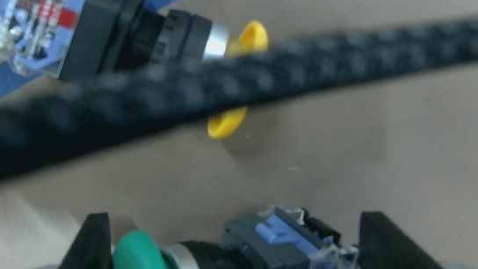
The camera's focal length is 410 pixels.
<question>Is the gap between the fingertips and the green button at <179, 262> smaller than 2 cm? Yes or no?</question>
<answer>no</answer>
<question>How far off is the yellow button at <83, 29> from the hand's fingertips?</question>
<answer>roughly 9.7 cm</answer>
